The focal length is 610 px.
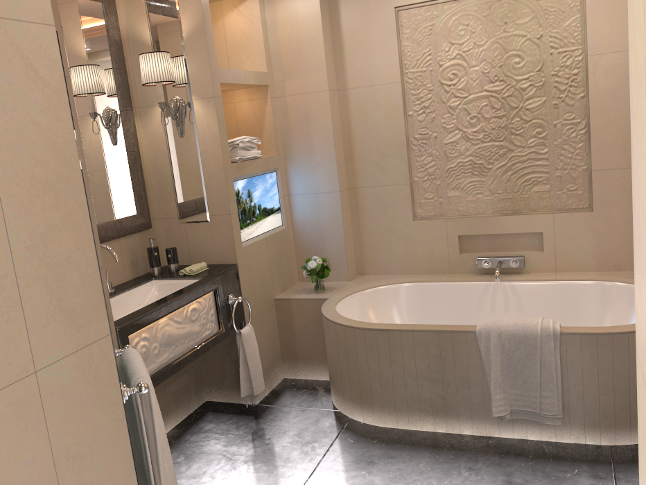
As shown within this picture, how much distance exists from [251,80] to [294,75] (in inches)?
13.3

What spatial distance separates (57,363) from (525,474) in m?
2.14

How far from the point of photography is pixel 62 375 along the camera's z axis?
1187 mm

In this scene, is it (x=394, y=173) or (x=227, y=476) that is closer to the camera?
(x=227, y=476)

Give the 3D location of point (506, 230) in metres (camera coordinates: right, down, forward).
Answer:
(1.13, -0.07, 3.78)

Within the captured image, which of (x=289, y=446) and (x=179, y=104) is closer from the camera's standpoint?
(x=289, y=446)

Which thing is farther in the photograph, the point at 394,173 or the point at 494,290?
the point at 394,173

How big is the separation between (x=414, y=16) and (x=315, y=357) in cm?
218

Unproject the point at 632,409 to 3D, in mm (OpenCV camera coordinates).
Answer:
(1376, 740, 2738)

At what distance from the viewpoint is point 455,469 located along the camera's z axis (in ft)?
8.96

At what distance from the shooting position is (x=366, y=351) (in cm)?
314

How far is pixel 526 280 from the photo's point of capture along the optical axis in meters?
3.65

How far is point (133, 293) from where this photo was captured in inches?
125

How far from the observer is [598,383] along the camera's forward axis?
2738mm

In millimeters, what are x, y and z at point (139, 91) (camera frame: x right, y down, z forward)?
(-1037, -854, 3470)

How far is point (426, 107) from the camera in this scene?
3.83 m

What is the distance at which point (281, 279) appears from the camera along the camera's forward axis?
13.1ft

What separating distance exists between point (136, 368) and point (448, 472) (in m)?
1.62

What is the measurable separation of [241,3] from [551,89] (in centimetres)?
196

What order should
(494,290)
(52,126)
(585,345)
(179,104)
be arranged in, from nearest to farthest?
(52,126) < (585,345) < (179,104) < (494,290)

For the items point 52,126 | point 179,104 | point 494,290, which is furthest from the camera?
point 494,290

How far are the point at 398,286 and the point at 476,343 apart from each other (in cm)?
106

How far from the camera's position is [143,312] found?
2.65 metres
